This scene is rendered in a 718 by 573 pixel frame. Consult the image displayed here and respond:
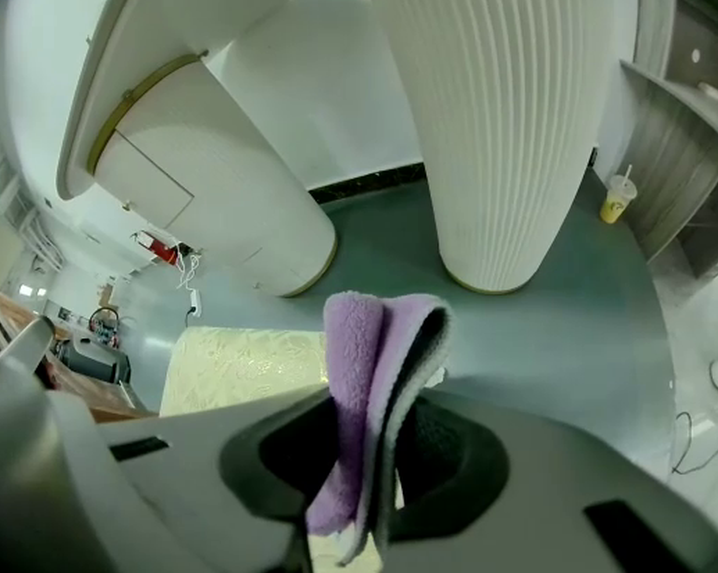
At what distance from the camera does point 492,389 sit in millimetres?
406

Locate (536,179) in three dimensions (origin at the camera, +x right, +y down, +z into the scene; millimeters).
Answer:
(222, -132, 195)

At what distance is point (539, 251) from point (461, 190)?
21.8 cm

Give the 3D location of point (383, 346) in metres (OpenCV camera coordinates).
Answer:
(0.010, 0.025, 0.086)

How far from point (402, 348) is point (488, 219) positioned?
31.0 cm

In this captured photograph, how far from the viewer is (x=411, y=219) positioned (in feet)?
2.316

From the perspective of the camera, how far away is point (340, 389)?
0.277 ft

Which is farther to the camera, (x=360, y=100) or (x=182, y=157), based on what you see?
(x=360, y=100)

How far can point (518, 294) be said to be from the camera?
18.04 inches

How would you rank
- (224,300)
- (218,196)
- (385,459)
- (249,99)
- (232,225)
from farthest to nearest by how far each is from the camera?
1. (224,300)
2. (249,99)
3. (232,225)
4. (218,196)
5. (385,459)

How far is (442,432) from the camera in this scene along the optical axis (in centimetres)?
6.5

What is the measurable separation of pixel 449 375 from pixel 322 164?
2.791 feet

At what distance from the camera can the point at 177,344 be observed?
0.241 metres

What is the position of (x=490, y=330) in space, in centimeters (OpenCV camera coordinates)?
(32.2, 11.1, 45.8)

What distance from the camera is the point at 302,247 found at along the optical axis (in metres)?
0.644

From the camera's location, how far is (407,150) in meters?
0.657

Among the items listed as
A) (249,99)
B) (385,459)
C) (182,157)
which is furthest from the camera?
(249,99)

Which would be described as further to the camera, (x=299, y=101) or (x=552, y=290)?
(x=299, y=101)

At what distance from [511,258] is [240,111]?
71.4 cm

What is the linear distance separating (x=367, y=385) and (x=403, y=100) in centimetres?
74.5

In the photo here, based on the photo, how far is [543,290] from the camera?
432 mm

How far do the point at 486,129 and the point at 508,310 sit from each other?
437 millimetres

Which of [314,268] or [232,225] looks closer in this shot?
[232,225]
